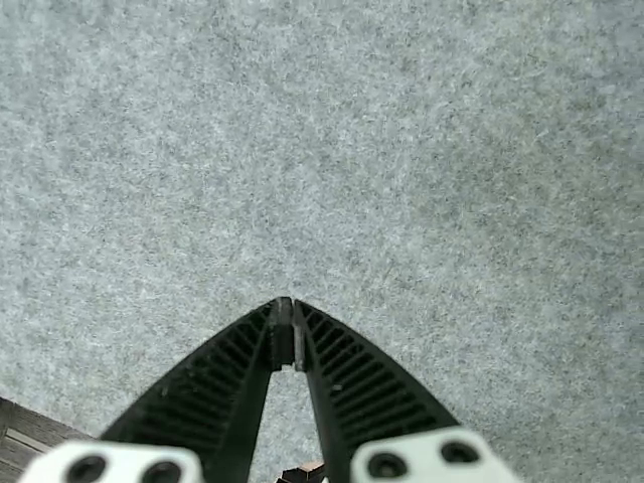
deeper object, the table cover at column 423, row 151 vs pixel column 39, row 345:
Pixel column 39, row 345
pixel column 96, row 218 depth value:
10.0 inches
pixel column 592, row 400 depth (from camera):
10.3 inches
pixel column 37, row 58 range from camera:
9.2 inches
